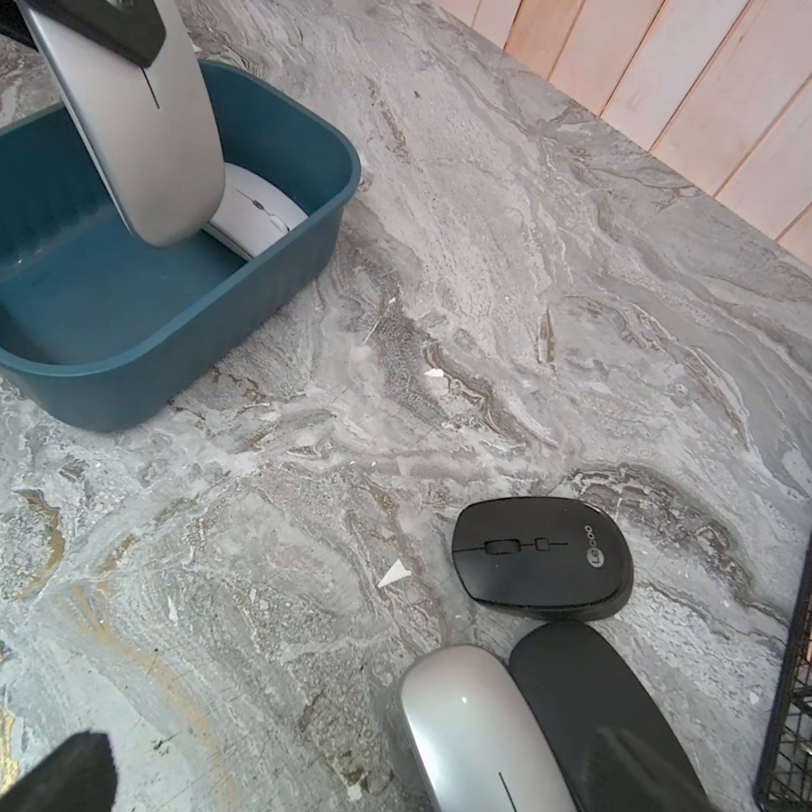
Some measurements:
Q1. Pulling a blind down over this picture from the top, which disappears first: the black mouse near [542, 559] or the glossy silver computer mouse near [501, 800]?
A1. the black mouse

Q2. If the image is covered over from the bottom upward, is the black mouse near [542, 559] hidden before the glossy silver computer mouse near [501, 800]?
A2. no

